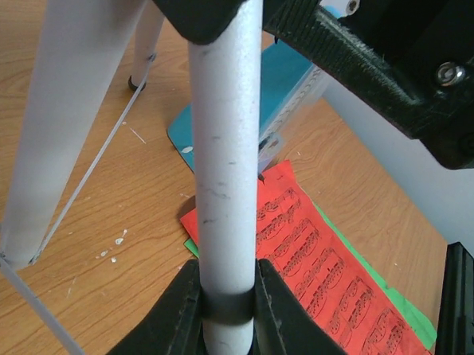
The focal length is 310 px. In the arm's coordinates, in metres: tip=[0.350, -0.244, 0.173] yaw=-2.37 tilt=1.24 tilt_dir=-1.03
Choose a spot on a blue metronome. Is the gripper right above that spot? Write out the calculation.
Blue metronome: pixel (289, 77)
Going straight down, the gripper lands: below the picture
Offset right in the picture ≈ 0.074 m
Offset up in the picture ≈ 0.196 m
Picture right, in the arm's axes = (cos(yaw), sin(yaw)) = (cos(-2.37), sin(-2.37)) = (-0.717, -0.697)
Picture up, in the arm's axes = (-sin(yaw), cos(yaw)) = (0.697, -0.717)
Move = offset right * picture right + offset up * picture up = 0.074 * (-0.717, -0.697) + 0.196 * (0.697, -0.717) = (0.084, -0.192) m
Goal = tip + move = (0.350, -0.244) + (0.084, -0.192) = (0.434, -0.436) m
Distance to move = sqrt(0.084^2 + (-0.192)^2) = 0.210 m
Lined up (within 0.02 m)? 0.210 >= 0.02, so no
